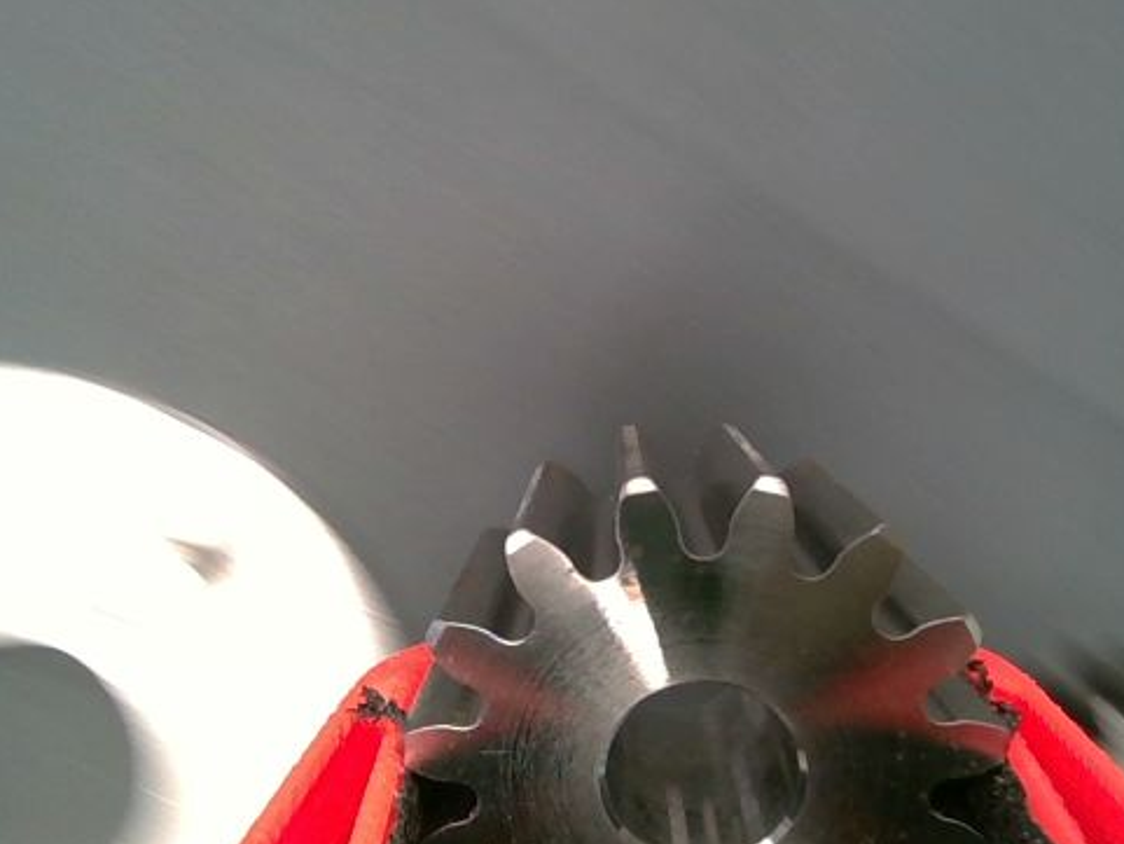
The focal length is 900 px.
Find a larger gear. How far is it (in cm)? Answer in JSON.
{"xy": [667, 833], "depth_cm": 7.5}
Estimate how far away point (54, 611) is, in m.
0.156
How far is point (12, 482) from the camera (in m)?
0.153
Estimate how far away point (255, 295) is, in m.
0.161
